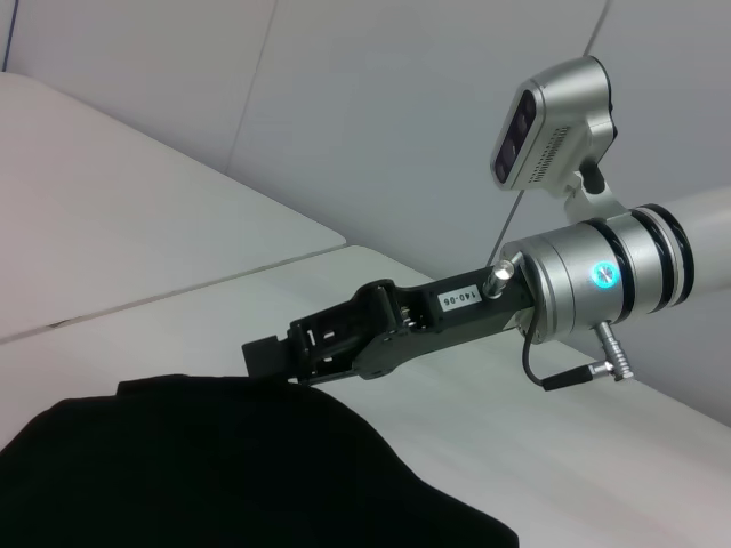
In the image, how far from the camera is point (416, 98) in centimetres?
84.1

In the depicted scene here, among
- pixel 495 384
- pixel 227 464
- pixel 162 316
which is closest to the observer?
pixel 227 464

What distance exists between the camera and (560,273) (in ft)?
1.204

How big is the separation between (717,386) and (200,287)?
1.894ft

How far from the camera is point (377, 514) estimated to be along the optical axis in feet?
1.184

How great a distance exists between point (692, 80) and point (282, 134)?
48.4cm

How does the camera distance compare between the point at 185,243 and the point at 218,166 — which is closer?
the point at 185,243

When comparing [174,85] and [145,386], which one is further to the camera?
[174,85]

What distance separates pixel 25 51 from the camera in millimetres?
1018

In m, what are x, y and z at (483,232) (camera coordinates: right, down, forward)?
(0.153, -0.056, 0.846)

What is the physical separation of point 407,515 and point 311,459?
59 millimetres

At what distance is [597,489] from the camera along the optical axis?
51.4cm

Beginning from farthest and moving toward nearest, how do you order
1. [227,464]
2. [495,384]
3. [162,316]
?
[495,384], [162,316], [227,464]

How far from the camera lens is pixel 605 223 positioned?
39.1 cm

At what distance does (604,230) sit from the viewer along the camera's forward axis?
385mm

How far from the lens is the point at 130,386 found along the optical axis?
1.298ft

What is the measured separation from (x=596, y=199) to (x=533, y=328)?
9.9 centimetres

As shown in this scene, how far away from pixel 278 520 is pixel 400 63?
2.080 ft

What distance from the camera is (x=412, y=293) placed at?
365 mm

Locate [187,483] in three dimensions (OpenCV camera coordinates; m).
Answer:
(-0.081, 0.098, 0.334)

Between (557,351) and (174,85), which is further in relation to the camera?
(174,85)

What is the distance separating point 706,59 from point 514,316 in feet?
1.664

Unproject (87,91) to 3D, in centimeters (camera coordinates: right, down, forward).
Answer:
(-38.6, -26.7, 100.5)
